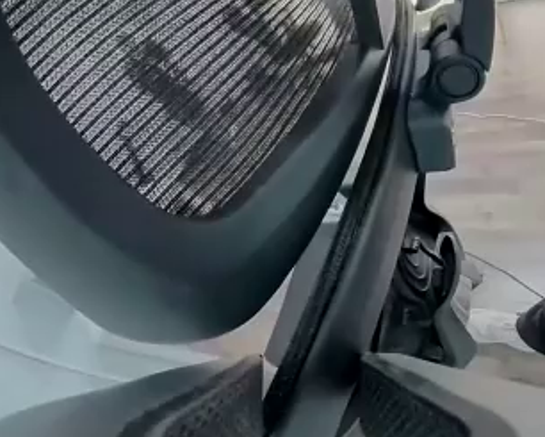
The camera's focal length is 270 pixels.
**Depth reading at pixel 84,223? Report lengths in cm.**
8.1

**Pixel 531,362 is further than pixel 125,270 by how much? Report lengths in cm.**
48.5

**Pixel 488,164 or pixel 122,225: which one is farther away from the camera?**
pixel 488,164

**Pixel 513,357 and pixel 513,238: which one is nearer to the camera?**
pixel 513,357

